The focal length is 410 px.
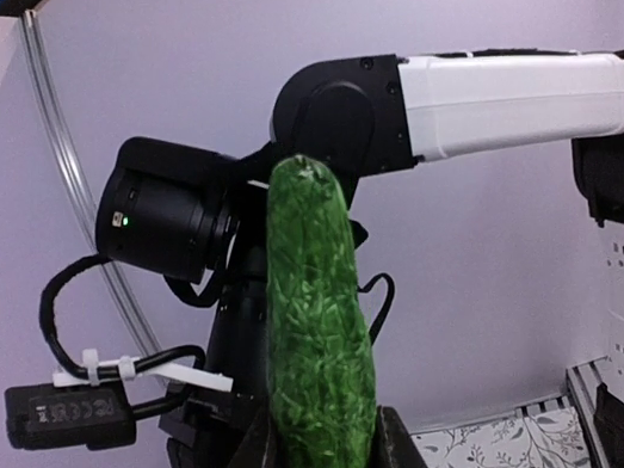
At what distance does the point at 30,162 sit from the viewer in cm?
59.9

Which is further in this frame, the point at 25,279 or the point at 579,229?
the point at 25,279

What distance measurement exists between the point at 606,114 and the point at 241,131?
47.3 centimetres

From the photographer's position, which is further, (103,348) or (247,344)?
(103,348)

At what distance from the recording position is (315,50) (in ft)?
1.656

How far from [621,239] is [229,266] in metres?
0.294

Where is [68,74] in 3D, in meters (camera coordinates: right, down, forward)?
(-0.454, -0.289, 0.622)

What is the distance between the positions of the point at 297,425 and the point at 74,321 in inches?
27.36

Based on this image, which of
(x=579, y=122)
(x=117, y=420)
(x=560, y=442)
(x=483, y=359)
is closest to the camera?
(x=117, y=420)

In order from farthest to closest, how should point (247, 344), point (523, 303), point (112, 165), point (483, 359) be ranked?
point (112, 165), point (483, 359), point (523, 303), point (247, 344)

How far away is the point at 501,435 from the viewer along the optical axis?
0.500m

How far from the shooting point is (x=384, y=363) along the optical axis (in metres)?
0.626

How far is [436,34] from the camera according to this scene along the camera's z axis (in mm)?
456

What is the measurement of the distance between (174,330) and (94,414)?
0.638m

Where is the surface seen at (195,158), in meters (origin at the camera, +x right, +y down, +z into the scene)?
(-0.058, -0.037, 0.193)

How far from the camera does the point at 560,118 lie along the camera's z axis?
0.203 metres

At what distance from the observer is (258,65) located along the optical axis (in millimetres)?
532

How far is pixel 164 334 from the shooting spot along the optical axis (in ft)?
2.436

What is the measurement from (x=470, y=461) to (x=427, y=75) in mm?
522

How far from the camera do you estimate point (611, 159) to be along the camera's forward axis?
24.6 cm

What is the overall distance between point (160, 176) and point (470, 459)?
1.785 feet

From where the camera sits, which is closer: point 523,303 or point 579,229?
point 579,229

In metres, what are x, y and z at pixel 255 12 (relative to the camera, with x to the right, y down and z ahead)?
(-0.081, -0.308, 0.507)
